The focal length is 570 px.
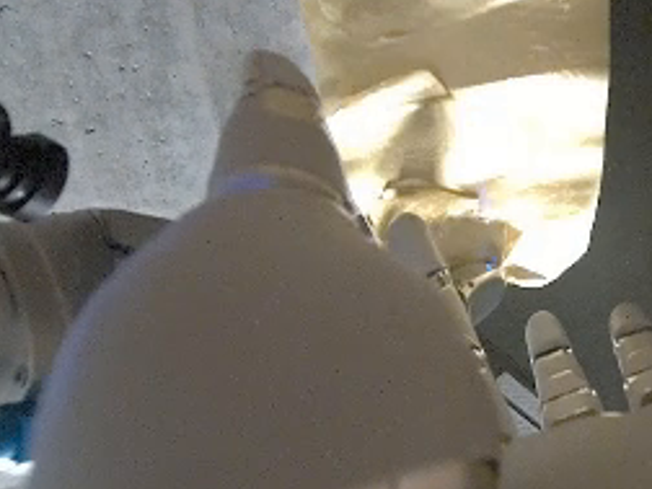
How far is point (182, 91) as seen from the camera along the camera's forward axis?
974 millimetres

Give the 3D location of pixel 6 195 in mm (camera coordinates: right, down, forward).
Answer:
(-68, -9, 157)

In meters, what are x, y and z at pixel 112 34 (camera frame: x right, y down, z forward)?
(-0.264, -0.254, 0.898)

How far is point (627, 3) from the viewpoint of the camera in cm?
53.9

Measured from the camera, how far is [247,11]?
38.40 inches

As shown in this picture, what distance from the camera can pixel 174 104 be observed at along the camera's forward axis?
97.5 centimetres

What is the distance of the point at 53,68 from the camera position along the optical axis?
88.4cm

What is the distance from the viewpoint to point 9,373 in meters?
0.17

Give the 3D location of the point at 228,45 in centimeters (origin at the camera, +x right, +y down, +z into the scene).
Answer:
(-13.2, -27.8, 97.9)

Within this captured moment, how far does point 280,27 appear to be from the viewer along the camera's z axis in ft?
3.31

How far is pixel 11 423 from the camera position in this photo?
16.1cm

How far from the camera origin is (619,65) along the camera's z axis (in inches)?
22.14
